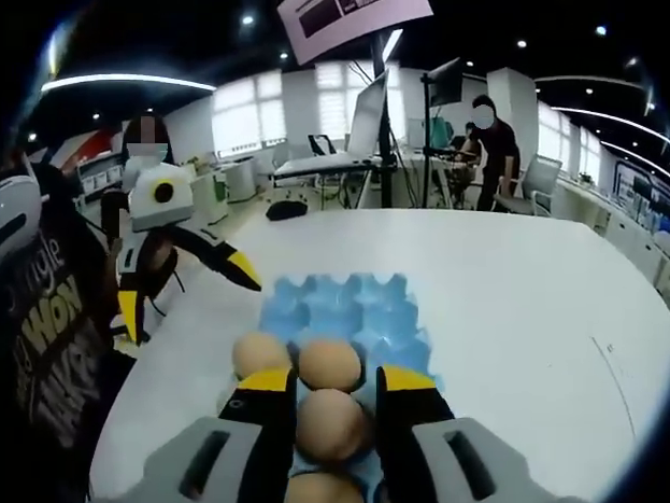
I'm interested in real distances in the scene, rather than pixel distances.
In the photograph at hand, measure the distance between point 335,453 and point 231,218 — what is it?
11.031ft

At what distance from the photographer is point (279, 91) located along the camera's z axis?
3345 millimetres

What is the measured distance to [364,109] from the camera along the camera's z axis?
62.7cm

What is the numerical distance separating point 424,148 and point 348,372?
69.90 inches

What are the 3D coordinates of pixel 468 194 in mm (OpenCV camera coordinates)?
(1579, -694, 2315)

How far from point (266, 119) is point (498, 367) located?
451.3cm

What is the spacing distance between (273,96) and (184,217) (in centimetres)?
437.4

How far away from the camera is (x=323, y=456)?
0.077 meters

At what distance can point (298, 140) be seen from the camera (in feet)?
12.229

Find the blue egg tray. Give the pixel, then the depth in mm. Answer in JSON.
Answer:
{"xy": [353, 303], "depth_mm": 203}

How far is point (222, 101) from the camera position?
11.065ft

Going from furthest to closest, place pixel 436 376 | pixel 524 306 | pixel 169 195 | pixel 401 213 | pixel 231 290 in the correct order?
pixel 401 213 > pixel 231 290 > pixel 524 306 > pixel 169 195 > pixel 436 376

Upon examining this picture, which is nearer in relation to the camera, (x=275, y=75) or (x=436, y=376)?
(x=436, y=376)

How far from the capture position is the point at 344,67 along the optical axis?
314.2 cm

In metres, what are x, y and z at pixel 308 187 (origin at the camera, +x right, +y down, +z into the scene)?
(-0.418, -0.991, 3.441)

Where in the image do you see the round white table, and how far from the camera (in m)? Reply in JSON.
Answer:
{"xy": [526, 298], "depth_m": 0.219}

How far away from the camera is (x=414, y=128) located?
3.348 m

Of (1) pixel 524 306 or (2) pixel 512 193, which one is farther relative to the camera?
(2) pixel 512 193

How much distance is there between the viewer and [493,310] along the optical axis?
21.3 centimetres
